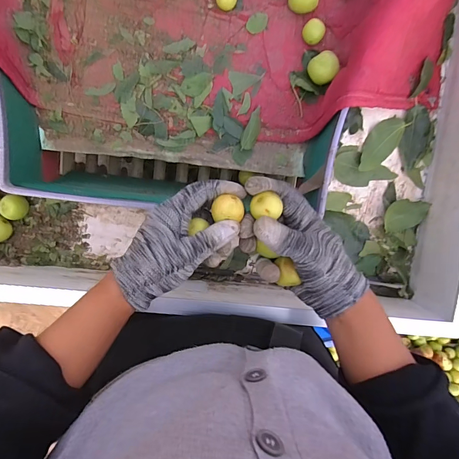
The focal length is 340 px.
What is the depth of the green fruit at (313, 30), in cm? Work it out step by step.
Edge pixels: (313, 18), (313, 45)
Physical size ≈ 3.7 cm
Size in pixels = 45 − 18 = 27 px
Distance = focal length × physical size / size in pixels = 340 × 3.7 / 27 = 46.6 cm
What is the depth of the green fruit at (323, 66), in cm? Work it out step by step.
Edge pixels: (323, 50), (323, 85)
Physical size ≈ 4.7 cm
Size in pixels = 85 − 50 = 35 px
Distance = focal length × physical size / size in pixels = 340 × 4.7 / 35 = 45.7 cm
